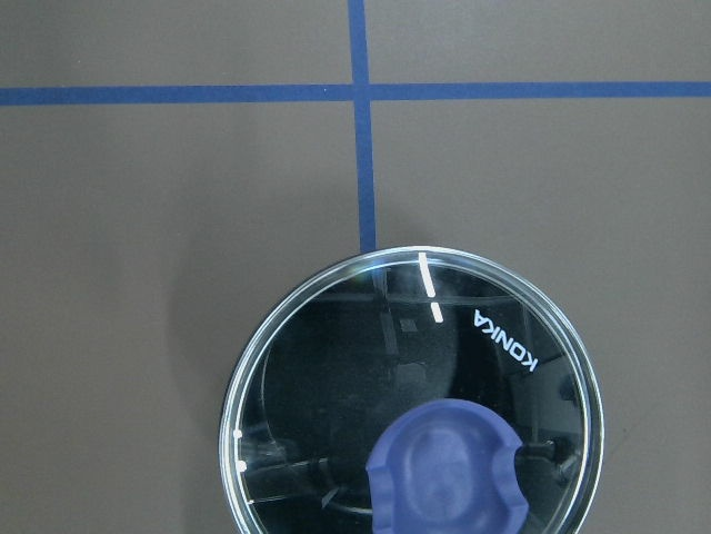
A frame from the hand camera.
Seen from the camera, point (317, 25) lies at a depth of 31 cm.
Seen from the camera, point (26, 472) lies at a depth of 30 cm.
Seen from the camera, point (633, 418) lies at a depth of 34 cm.
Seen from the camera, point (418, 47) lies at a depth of 32 cm.
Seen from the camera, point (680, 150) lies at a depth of 34 cm.
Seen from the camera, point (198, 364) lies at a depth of 31 cm.
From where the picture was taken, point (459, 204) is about 32 cm away.
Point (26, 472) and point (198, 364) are 12 cm apart.
